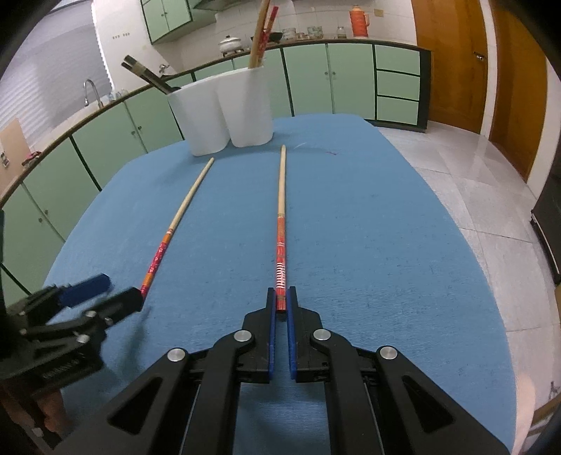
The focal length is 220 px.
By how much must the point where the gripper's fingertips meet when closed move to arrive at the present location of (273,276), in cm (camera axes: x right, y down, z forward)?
(-0.6, -1.0, 1.7)

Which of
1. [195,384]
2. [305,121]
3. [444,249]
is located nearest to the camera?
[195,384]

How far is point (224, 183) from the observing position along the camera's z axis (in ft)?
0.797

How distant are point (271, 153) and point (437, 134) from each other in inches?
77.38

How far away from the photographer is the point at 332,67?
4.118 ft

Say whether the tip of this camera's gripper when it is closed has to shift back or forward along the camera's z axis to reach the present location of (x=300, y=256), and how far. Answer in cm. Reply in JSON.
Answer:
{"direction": "forward", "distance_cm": 2.5}

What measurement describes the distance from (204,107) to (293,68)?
1635mm

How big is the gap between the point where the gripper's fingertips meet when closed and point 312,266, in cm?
3.2

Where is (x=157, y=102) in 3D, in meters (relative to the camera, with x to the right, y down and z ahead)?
(-1.007, -1.116, 1.289)

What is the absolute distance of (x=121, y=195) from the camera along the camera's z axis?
0.303 metres

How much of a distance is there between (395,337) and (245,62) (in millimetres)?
2072

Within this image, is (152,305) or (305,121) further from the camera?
(305,121)

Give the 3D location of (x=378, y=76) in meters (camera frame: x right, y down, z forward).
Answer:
(0.755, -1.255, 1.181)

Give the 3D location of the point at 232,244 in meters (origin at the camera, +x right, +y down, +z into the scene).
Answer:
(-0.039, 0.005, 0.174)

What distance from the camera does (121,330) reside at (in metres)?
0.130

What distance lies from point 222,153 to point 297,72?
1.637 meters

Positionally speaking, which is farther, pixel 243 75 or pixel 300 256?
pixel 243 75

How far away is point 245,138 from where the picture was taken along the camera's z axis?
295 mm

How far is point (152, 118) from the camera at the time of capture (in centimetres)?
129.1

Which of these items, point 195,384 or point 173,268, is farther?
point 173,268

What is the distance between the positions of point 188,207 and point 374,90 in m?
1.775

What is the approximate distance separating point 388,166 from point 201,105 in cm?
26.5

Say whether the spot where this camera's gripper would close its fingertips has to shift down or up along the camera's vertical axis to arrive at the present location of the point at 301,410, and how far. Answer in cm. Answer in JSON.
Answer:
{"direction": "down", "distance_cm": 5.3}

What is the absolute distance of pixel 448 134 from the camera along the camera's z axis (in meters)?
1.377

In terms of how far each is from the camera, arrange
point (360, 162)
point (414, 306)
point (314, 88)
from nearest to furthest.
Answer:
point (414, 306), point (360, 162), point (314, 88)

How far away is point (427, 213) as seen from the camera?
0.160 metres

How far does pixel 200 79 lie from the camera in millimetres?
1578
